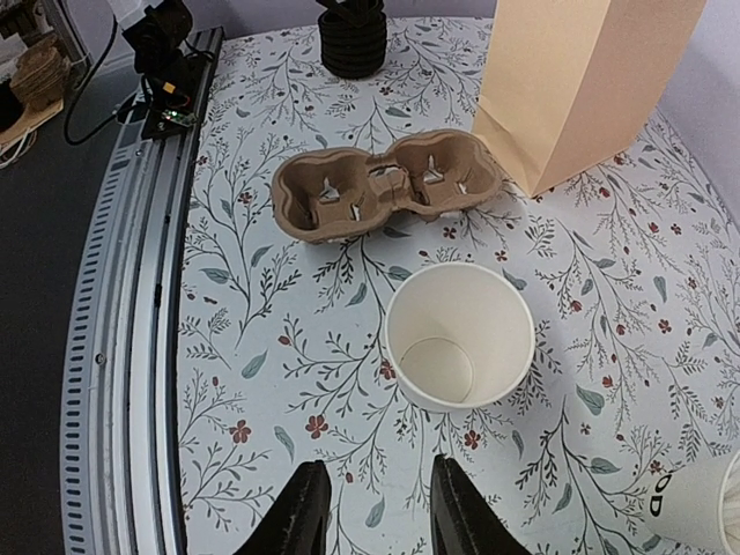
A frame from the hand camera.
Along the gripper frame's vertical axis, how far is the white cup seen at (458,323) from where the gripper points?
Down 2.8 inches.
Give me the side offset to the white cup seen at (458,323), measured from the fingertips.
Right 2.6 inches.
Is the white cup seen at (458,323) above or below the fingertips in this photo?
Above.
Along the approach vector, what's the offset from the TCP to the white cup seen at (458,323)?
7.4 inches.
